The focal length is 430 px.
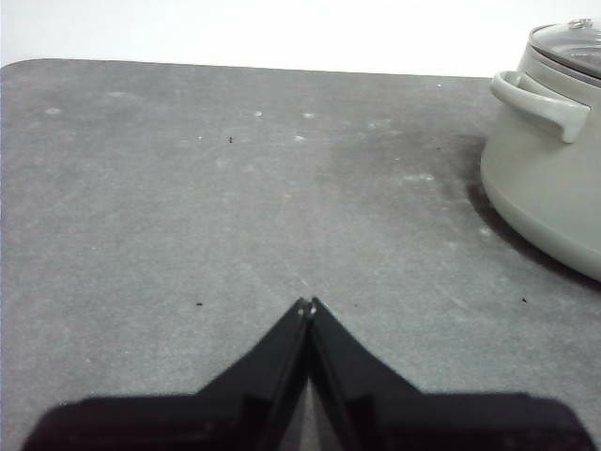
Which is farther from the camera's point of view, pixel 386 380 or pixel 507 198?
pixel 507 198

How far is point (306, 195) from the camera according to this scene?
15.35 inches

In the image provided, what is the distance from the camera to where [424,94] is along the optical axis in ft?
2.125

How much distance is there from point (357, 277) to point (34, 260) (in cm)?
22.6

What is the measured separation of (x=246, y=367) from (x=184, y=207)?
0.961ft

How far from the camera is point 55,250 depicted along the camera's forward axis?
0.307m

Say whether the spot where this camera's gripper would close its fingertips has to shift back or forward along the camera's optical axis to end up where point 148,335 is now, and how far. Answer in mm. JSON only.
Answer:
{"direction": "forward", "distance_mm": 120}

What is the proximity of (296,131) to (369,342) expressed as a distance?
31.5cm

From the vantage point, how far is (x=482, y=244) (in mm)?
347

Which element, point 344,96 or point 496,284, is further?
point 344,96

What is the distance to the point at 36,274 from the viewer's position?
0.286 meters

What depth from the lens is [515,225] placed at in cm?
33.5

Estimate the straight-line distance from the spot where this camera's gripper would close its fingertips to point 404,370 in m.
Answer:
0.137

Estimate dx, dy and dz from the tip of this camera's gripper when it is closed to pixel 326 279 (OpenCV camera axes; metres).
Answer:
(0.014, 0.011, 0.169)

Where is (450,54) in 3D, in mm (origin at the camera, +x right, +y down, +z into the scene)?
(242, -290, 725)

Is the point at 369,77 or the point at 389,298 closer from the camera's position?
the point at 389,298

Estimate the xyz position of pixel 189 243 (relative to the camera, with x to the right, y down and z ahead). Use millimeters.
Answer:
(-89, 13, 323)

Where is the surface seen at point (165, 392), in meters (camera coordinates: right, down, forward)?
(-0.074, 0.087, 0.224)

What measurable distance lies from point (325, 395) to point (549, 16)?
32.05 inches

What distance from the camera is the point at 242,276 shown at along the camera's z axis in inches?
11.74

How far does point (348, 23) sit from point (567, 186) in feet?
1.667

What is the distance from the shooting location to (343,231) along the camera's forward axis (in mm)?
348

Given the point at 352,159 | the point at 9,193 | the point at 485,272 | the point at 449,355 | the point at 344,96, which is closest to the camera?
the point at 449,355

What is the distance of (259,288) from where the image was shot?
290mm

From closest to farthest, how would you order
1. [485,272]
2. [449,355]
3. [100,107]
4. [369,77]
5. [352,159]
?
1. [449,355]
2. [485,272]
3. [352,159]
4. [100,107]
5. [369,77]

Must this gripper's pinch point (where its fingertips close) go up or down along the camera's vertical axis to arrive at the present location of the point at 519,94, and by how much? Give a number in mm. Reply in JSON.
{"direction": "up", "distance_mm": 111}

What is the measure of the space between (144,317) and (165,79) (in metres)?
0.464
